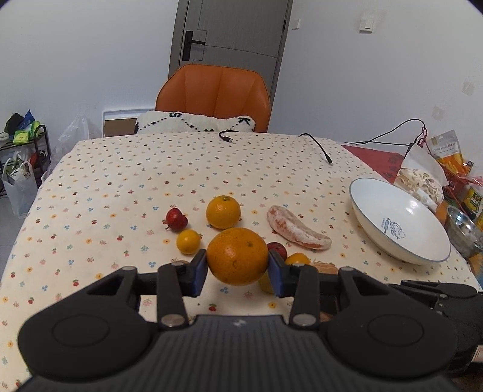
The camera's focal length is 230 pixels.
Ignore everything else; how wide is the small yellow citrus seen at 188,240? Tell me briefly.
=> About 2.4 centimetres, judging by the image.
Which is nearer to us in this shot, the white plate or the red fruit seen at 177,221? Tell me briefly.
=> Going with the red fruit.
the depth at the small yellow citrus seen at 188,240? Tell me briefly.
=> Maybe 21.1 centimetres.
